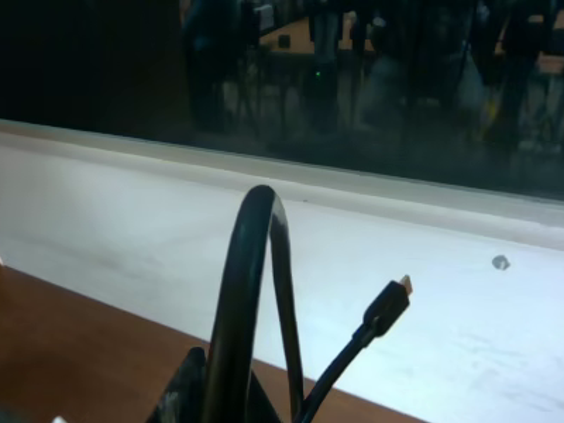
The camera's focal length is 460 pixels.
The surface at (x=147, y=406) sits 75.9 cm from the camera.
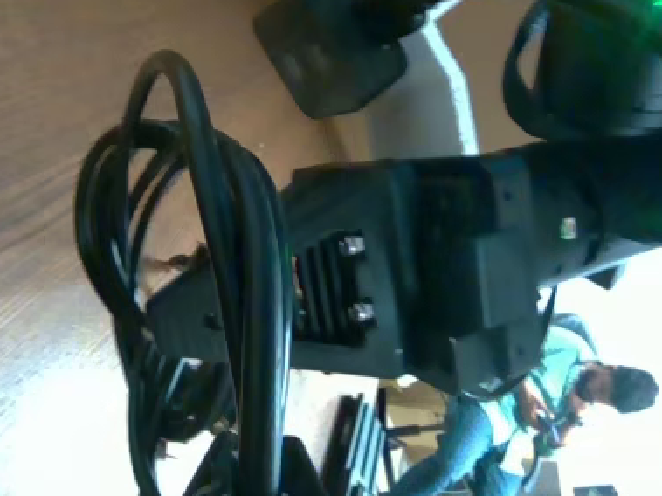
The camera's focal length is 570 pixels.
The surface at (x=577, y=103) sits 20.4 cm from the camera.
